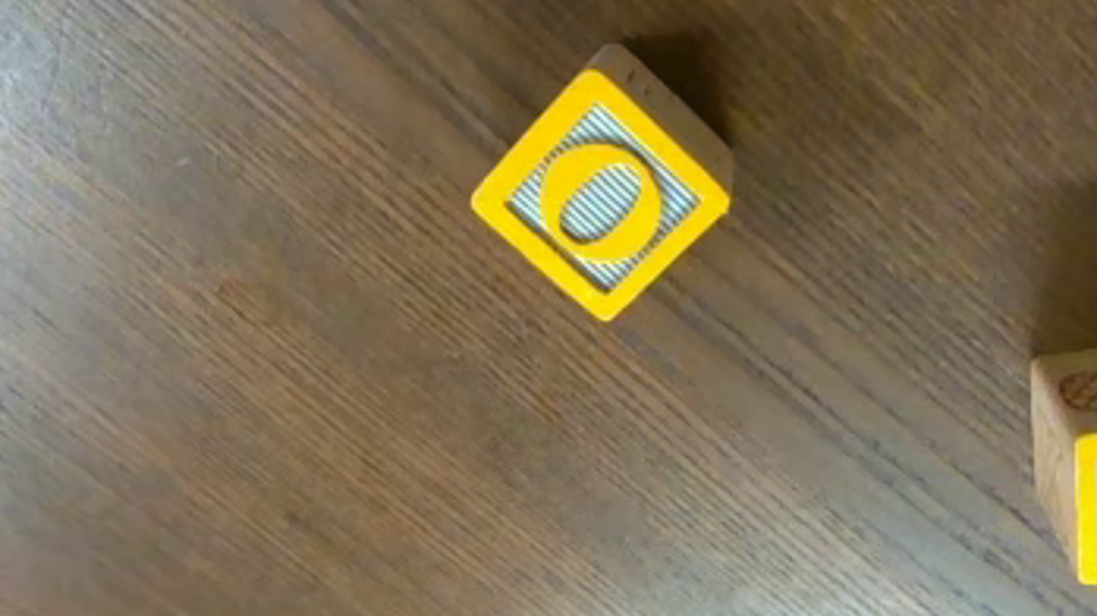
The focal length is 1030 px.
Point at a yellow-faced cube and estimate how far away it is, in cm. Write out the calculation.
Pixel: (601, 193)
Opposite edges: (537, 117), (681, 254)
Size in pixels = sqrt((681 - 537)^2 + (254 - 117)^2) = 199 px
Physical size: about 3.1 cm
Distance = focal length * physical size / size in pixels = 1030 * 3.1 / 199 = 16.0 cm
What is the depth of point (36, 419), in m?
0.230
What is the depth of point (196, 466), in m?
0.229
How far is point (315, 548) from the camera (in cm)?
23.4
